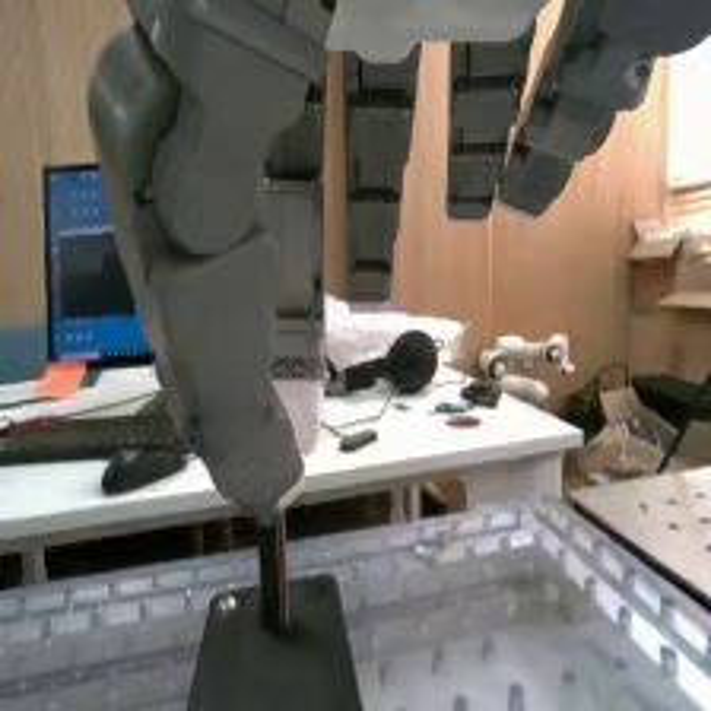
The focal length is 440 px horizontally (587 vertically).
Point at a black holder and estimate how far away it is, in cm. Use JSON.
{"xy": [277, 658], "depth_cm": 19.3}
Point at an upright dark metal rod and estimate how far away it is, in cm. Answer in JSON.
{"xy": [274, 576], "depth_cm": 20.9}
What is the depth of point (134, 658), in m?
0.21
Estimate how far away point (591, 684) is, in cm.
18.4
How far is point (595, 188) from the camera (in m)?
2.78
